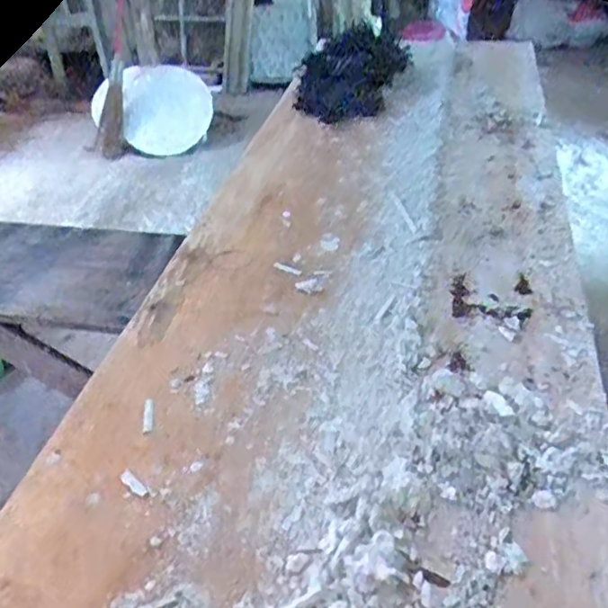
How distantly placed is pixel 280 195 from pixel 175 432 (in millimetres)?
517

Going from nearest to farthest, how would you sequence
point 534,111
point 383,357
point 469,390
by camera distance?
1. point 469,390
2. point 383,357
3. point 534,111

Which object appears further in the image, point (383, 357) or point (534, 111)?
point (534, 111)

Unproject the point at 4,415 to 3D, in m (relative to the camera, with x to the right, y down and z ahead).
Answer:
(-0.868, 0.325, 1.821)

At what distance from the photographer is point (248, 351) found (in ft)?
2.644

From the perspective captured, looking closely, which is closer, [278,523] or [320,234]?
[278,523]

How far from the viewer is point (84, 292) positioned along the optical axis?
1369mm

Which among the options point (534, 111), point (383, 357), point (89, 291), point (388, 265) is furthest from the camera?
point (89, 291)

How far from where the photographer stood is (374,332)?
32.34 inches

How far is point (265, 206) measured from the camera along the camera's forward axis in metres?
1.079

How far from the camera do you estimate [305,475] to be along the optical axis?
649 mm

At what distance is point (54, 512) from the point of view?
2.077 feet

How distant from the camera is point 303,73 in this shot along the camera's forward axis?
1467 mm

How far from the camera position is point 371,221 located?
1030 mm

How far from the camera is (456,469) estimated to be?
62.7cm

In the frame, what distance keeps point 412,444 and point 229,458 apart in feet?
0.641

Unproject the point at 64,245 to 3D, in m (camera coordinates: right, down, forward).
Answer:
(-0.595, -0.146, 1.557)

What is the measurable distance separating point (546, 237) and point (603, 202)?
1.547m

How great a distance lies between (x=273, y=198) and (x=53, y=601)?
2.348 feet

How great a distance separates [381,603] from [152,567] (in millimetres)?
212

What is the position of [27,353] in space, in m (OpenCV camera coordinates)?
(-0.613, 0.111, 1.390)

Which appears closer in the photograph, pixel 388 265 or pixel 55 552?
pixel 55 552

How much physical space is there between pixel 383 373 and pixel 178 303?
0.314m
